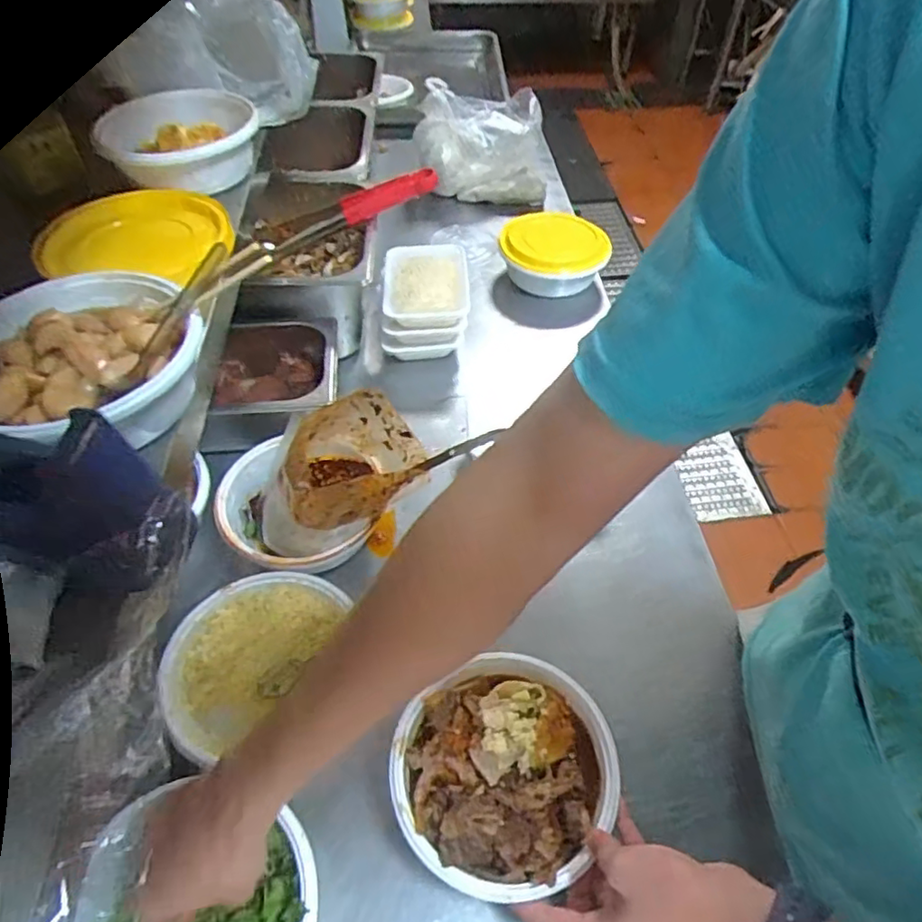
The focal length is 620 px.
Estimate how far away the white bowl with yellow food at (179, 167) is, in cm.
66.3
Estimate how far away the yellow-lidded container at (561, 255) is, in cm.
98.8
